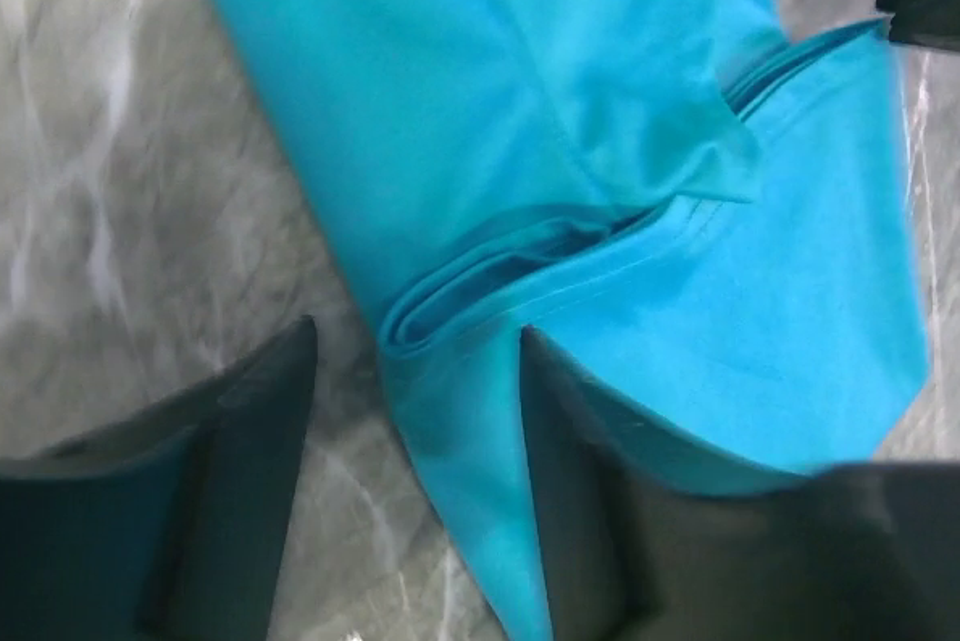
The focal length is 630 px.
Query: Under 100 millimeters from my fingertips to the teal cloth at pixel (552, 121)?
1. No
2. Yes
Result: 2
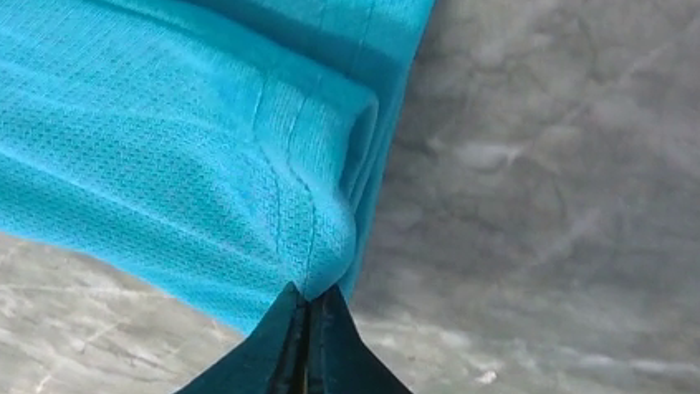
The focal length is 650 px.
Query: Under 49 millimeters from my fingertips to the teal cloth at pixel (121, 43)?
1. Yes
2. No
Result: 2
